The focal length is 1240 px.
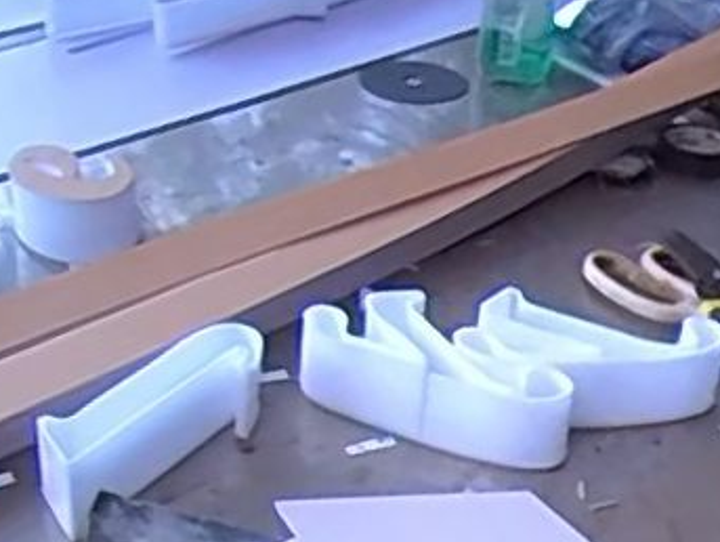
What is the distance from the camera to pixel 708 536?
560 millimetres

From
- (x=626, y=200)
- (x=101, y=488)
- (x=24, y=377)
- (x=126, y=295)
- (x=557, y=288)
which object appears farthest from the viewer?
(x=626, y=200)

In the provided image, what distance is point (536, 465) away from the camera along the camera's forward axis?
591mm

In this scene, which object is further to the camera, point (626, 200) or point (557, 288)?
point (626, 200)

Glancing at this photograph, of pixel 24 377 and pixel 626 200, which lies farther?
pixel 626 200

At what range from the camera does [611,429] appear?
623 mm

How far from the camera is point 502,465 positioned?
589 millimetres

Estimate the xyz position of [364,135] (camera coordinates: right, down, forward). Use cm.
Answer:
(0.3, -10.3, 93.5)

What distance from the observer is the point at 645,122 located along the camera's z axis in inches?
35.36

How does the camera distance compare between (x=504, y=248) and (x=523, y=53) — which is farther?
(x=523, y=53)

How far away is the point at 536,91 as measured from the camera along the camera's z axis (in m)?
1.045

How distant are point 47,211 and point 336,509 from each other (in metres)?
0.271

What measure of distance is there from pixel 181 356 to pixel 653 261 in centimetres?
32.1

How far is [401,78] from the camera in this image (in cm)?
103.8

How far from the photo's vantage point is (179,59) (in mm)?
1032

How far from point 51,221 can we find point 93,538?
9.64 inches

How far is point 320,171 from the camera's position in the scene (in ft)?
2.867

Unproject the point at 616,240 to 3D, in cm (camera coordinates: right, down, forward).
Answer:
(16.6, -2.0, 80.3)

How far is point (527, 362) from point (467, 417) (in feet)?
0.135

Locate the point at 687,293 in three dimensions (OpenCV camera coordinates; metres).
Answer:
(0.191, 0.013, 0.723)

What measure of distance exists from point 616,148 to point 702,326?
280mm

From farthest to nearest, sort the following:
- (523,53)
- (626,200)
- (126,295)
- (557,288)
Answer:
(523,53) → (626,200) → (557,288) → (126,295)

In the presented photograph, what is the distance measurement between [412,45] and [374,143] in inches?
7.65
